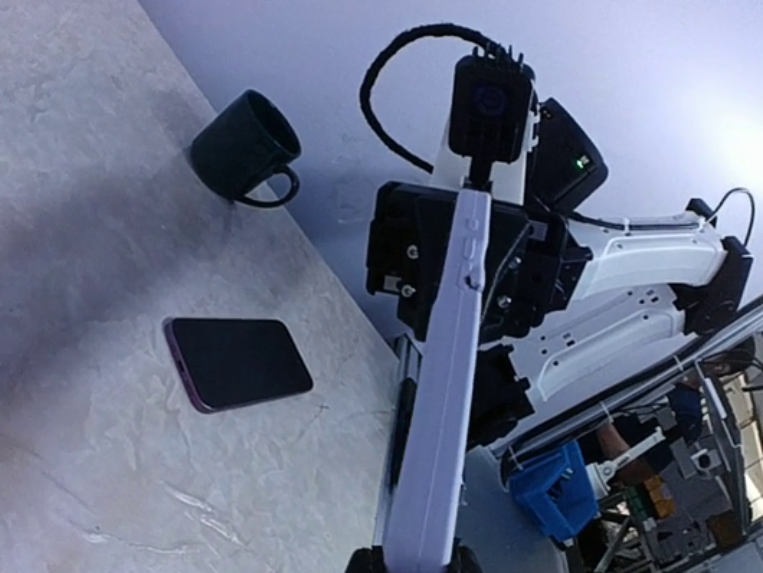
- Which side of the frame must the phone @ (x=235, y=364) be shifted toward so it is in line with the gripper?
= right
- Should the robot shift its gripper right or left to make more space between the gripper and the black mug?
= right
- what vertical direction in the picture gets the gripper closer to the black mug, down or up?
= up
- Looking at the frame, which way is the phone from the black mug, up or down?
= down
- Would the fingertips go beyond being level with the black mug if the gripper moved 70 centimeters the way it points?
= Yes.
